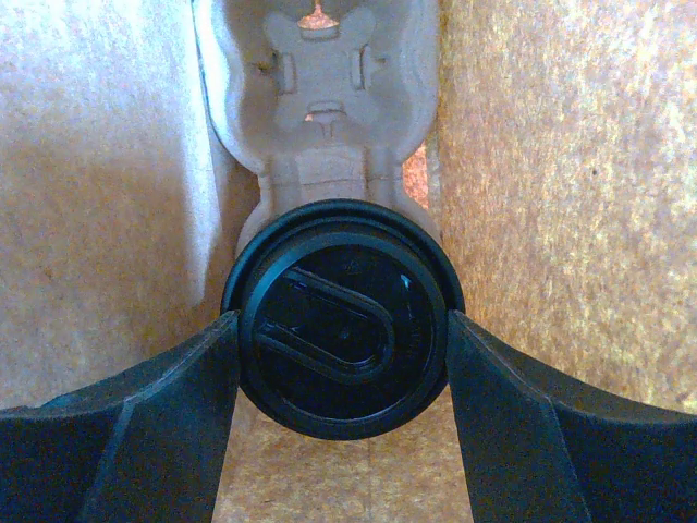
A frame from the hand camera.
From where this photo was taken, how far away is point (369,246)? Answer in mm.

134 mm

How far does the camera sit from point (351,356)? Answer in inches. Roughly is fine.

5 in

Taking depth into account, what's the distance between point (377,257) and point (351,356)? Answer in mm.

32 mm

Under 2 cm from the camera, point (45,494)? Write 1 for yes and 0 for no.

0

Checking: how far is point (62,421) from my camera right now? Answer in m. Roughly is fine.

0.04 m

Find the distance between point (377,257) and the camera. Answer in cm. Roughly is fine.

14 cm

